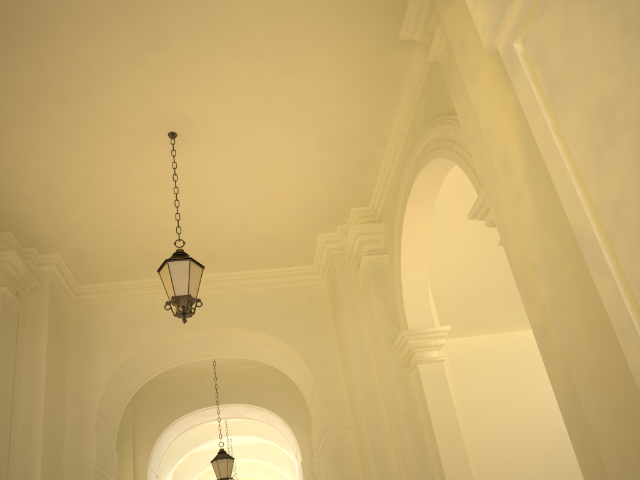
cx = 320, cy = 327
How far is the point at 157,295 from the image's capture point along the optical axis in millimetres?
9603

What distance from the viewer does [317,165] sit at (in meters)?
7.57

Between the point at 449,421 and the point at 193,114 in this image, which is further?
the point at 449,421

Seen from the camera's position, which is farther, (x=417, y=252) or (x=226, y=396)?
(x=226, y=396)

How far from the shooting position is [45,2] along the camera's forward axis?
4.98m

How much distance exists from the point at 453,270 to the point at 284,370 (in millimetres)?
4049

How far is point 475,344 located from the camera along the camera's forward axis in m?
15.0

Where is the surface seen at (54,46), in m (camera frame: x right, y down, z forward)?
(-2.61, -2.76, 5.38)

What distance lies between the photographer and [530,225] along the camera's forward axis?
10.5 ft

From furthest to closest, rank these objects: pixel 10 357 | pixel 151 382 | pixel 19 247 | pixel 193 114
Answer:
pixel 151 382
pixel 19 247
pixel 10 357
pixel 193 114

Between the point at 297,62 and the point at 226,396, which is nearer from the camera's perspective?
the point at 297,62

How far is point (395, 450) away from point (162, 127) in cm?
518

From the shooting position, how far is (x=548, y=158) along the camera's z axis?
2.22 metres

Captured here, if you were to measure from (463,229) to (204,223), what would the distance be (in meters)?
4.62

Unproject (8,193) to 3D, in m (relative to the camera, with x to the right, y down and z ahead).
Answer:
(-4.04, -1.74, 7.10)

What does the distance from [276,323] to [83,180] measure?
389 cm

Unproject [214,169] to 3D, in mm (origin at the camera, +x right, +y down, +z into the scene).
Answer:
(-1413, -2110, 7298)

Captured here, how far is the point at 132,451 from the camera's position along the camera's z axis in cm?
1278

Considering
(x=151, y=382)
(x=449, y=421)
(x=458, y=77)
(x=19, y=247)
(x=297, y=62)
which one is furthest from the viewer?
(x=151, y=382)

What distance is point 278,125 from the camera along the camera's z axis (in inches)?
267

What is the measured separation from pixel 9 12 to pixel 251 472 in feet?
74.3

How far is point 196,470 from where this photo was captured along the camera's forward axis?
70.8 feet

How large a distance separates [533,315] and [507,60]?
196 cm
